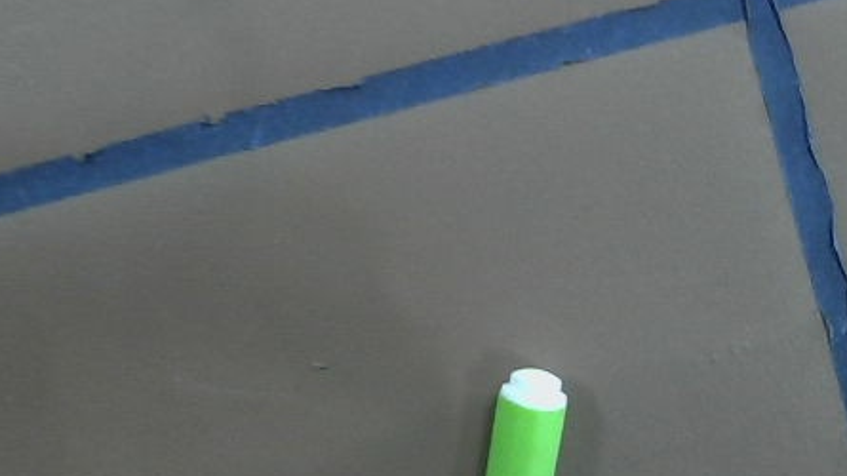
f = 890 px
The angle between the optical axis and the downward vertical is 6°.
